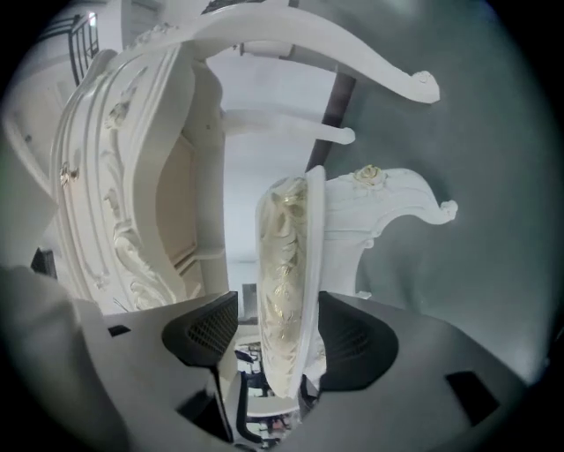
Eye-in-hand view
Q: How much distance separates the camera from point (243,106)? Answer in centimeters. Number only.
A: 49.5
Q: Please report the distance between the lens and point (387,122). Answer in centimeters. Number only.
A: 32.4
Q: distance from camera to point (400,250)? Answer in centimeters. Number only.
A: 33.0
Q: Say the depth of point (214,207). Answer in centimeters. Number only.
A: 42.2
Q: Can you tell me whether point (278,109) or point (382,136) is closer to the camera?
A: point (382,136)
